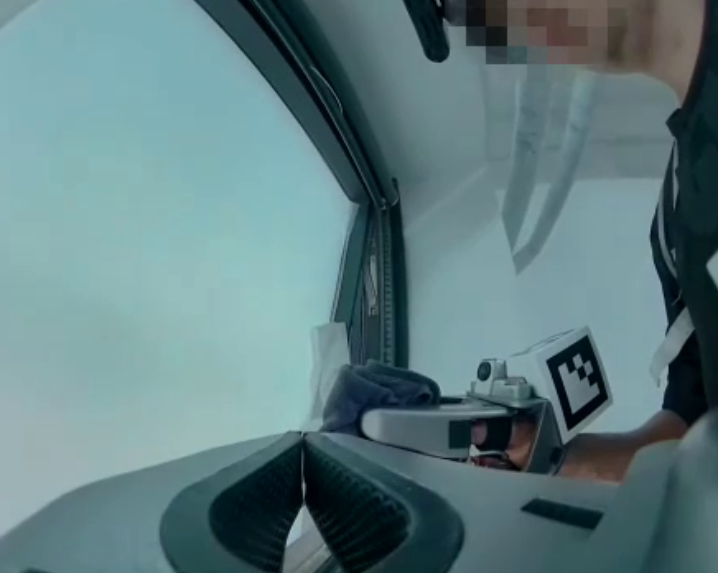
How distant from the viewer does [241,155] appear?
1.062 feet

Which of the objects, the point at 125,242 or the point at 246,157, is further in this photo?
the point at 246,157

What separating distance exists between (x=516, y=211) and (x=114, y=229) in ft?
2.50

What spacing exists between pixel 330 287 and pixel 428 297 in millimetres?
236

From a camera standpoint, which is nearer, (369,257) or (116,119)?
(116,119)

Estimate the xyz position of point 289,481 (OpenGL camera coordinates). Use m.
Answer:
(-0.024, -0.078, -0.079)

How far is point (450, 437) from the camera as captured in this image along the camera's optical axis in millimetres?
147

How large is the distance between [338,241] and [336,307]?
0.16m

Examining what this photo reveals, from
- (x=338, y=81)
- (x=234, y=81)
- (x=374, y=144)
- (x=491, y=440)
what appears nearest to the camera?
(x=491, y=440)

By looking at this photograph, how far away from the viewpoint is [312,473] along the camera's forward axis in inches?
3.36

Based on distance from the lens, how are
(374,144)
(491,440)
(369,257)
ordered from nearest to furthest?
1. (491,440)
2. (374,144)
3. (369,257)

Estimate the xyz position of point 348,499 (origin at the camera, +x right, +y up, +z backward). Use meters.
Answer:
(0.000, -0.073, -0.069)

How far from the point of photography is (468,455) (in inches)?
5.70

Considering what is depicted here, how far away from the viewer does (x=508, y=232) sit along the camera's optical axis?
0.59 m

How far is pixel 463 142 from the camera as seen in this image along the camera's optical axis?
62.5 centimetres

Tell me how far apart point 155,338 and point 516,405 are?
13.15 inches

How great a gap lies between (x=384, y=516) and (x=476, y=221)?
67.6 centimetres

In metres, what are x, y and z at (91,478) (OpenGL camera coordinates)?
(-0.256, -0.193, -0.113)

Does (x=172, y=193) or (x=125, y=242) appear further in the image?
(x=172, y=193)

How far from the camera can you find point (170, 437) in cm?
21.0

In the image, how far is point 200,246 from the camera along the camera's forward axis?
26.5 centimetres

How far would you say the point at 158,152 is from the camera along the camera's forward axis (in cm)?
20.5

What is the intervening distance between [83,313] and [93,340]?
0.090ft
